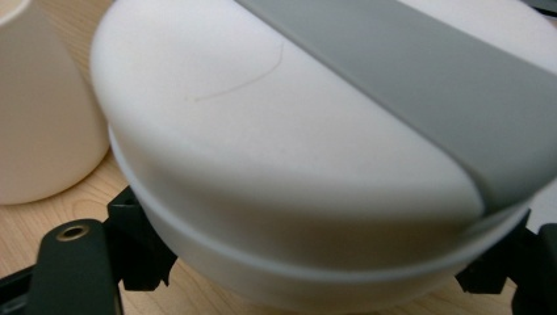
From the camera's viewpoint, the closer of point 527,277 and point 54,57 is point 527,277.
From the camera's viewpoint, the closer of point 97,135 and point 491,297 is point 491,297.
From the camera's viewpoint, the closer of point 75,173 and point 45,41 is point 45,41.
